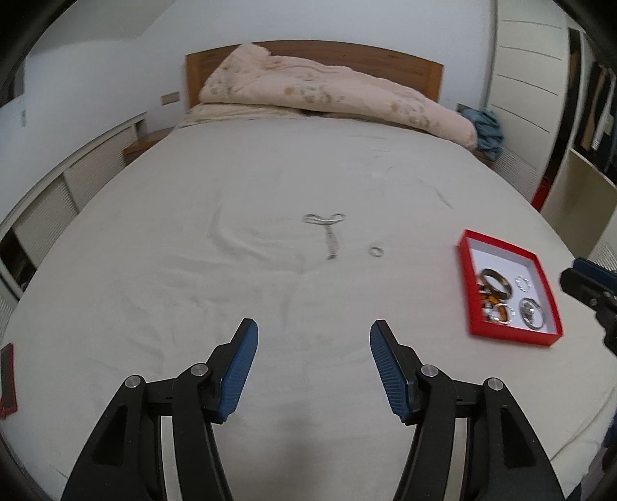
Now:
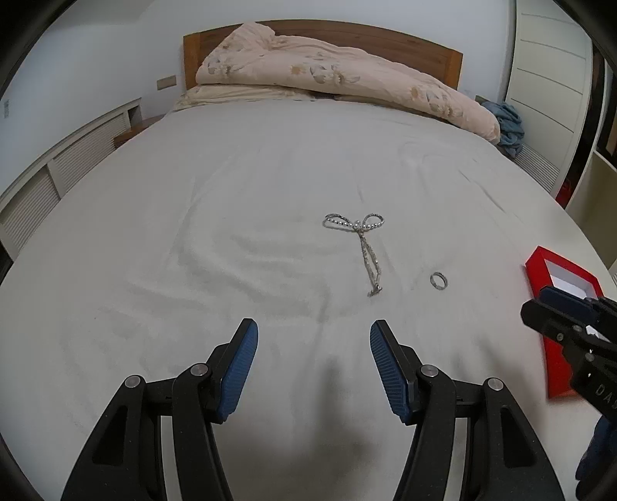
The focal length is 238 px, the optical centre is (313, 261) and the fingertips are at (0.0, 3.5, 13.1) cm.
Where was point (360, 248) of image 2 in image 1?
[325, 234]
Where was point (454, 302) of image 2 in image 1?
[386, 266]
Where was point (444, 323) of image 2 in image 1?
[375, 276]
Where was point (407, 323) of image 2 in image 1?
[347, 279]
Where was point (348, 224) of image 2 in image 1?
[319, 220]
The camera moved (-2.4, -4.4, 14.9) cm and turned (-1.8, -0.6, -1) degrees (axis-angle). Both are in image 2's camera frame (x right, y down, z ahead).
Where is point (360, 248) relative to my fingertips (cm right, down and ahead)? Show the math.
In image 1: (325, 234)
Lens distortion: small
With the camera's turn undone = (325, 234) rotated by (1.8, 0.6, 1) degrees = (328, 227)
Disparity in x = 328 - 360 = -32 px
Pixels from centre = 328 - 313 = 15 px
Depth = (focal length · move right - pixels from centre · move ahead) / disparity = (238 · (-2.4) - 15 · 14.9) / (-32) = (-571.2 - 223.5) / (-32) = -794.7 / (-32) = 24.8 cm
Right of the camera = (x - centre x) · depth / focal length = (360 - 313) · 24.8 / 238 = 4.9 cm
Down from the camera = (y - centre y) · depth / focal length = (248 - 261) · 24.8 / 238 = -1.4 cm
Offset = (right, down, depth) - fingertips = (4.9, -1.4, 24.8) - (0.0, 3.5, 13.1) = (4.9, -4.9, 11.7) cm
Is that point where the fingertips would close? no
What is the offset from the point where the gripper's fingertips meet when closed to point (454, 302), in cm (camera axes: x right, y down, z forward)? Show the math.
In image 1: (386, 266)
Lens distortion: too large to triangulate
Depth by eye ≈ 20.2 cm
Right of the camera ≈ 13.9 cm
Down from the camera ≈ 4.0 cm
Offset = (right, down, depth) - fingertips = (13.9, 4.0, 20.2) - (0.0, 3.5, 13.1) = (13.9, 0.5, 7.1) cm
Is that point where the fingertips would close? no
